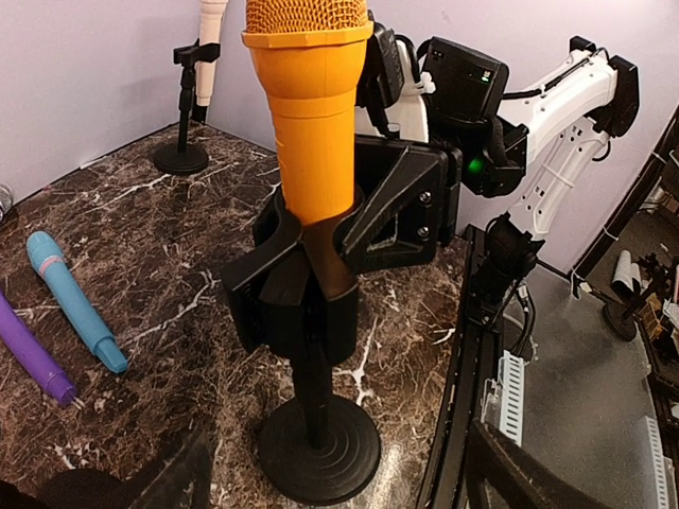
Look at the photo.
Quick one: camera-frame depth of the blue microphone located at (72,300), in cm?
Estimated at 33.5 cm.
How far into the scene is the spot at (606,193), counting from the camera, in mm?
610 mm.
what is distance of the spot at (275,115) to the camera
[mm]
It's roughly 136 mm from the lens.
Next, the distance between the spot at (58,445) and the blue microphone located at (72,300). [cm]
The distance is about 16.1 cm.
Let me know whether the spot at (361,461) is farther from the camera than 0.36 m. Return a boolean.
False
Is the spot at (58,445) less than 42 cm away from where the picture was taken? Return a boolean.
True
